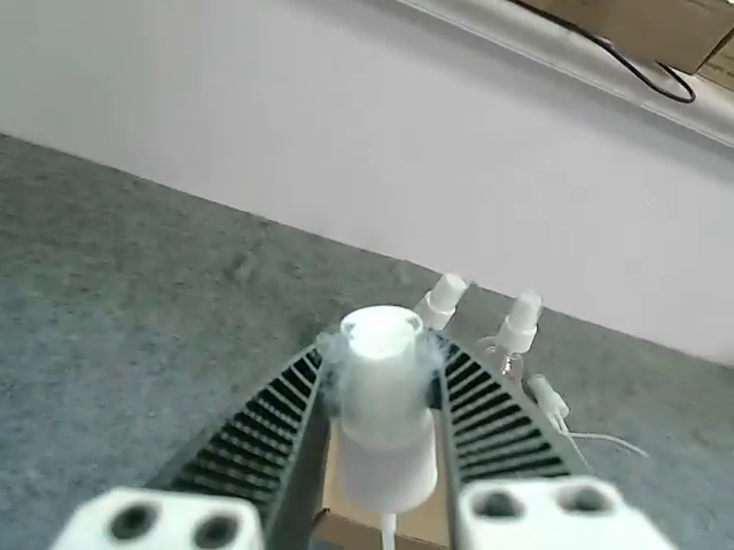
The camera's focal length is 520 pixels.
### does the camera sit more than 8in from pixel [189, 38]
Yes.

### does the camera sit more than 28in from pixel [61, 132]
No.

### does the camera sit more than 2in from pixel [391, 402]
Yes.

